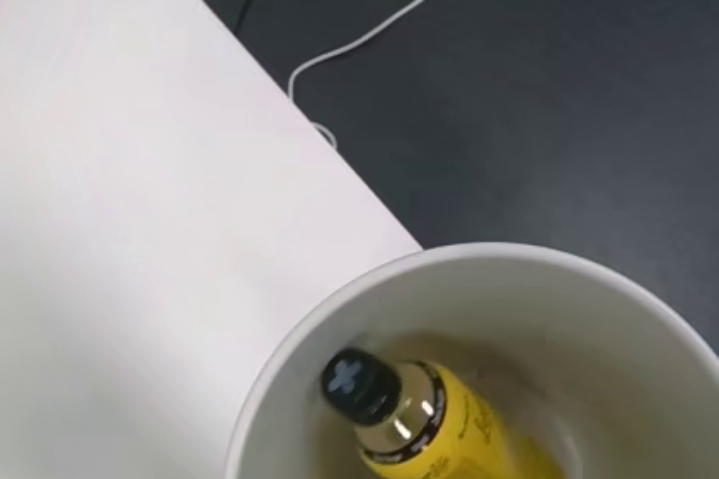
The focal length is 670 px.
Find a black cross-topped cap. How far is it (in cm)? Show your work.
Position in the image: (358, 386)
Opposite edges: (329, 362), (393, 410)
Apparent size = √((393 - 329)² + (410 - 362)²) = 80 px
Actual size ≈ 3.6 cm
Depth = focal length × actual size / apparent size = 670 × 3.6 / 80 = 30.1 cm
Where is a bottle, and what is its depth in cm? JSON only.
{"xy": [421, 427], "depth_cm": 30.7}
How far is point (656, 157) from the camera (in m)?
1.293
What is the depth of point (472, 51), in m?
1.365
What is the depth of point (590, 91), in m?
1.329
